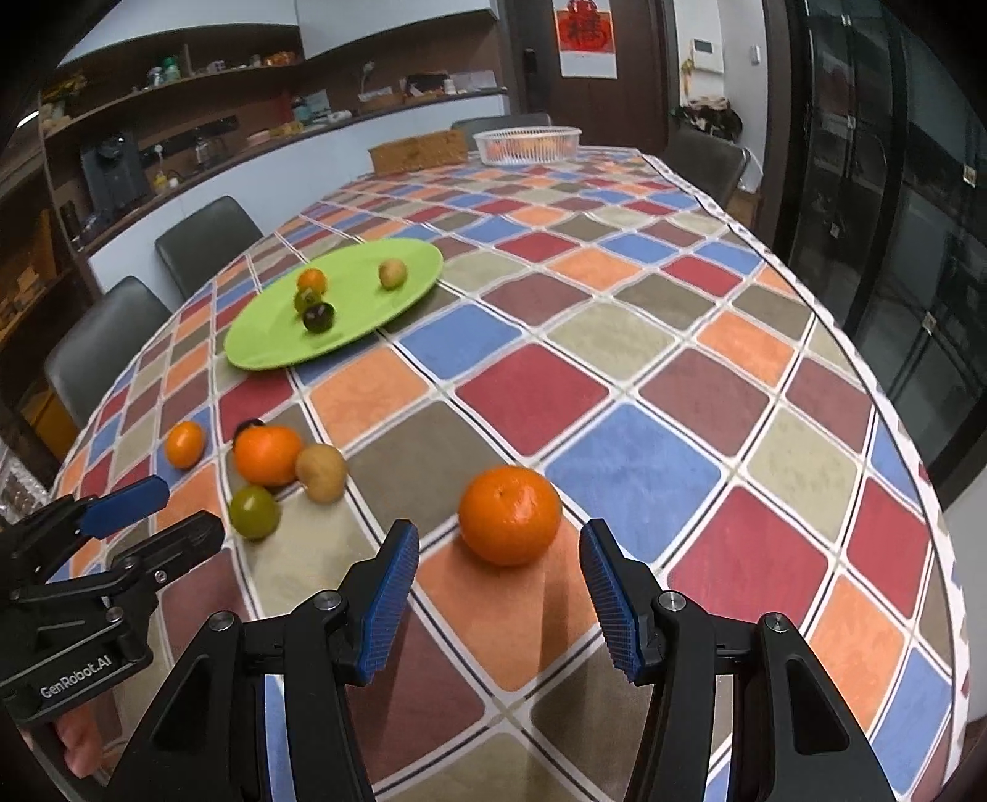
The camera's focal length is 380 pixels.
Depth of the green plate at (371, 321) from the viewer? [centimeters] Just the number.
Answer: 25.5
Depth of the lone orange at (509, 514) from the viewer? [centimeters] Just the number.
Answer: 13.0
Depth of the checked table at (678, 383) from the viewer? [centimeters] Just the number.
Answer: 20.5
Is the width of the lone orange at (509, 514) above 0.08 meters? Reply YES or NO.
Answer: NO
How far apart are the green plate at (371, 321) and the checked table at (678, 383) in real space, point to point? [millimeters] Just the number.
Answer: 209
